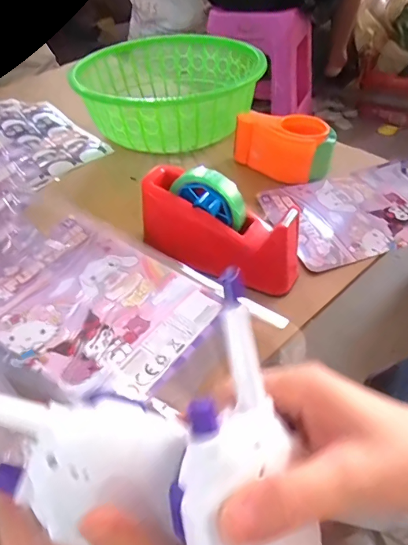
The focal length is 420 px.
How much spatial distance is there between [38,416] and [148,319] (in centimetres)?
21.5

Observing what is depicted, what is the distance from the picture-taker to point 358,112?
5.414 ft

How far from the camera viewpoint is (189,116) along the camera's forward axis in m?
0.649

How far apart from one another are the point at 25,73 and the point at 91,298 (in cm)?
107.3

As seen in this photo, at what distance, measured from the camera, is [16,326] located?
416mm

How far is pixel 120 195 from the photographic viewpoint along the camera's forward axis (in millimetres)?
670

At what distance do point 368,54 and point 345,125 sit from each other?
0.854 ft

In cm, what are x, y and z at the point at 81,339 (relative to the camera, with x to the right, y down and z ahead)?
(-11.7, 6.4, 39.7)

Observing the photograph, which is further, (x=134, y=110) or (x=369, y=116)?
(x=369, y=116)

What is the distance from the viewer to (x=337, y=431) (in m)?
0.186

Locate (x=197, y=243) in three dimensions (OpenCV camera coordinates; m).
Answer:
(-0.007, -0.033, 0.482)

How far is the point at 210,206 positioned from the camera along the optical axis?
0.495 m

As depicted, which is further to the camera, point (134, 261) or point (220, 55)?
point (220, 55)

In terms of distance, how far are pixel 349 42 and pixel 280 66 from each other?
0.533 meters

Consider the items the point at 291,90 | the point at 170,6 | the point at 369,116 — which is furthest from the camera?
the point at 369,116

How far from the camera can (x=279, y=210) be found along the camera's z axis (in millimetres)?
599

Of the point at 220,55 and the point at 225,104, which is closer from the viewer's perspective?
the point at 225,104

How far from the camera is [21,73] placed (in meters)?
1.211

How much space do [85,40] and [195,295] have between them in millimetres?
2532

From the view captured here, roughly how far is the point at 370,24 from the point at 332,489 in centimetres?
198.9

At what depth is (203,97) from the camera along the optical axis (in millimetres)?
630

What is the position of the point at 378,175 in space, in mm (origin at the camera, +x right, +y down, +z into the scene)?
(273, -153, 652)

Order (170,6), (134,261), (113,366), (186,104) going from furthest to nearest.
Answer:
(170,6), (186,104), (134,261), (113,366)
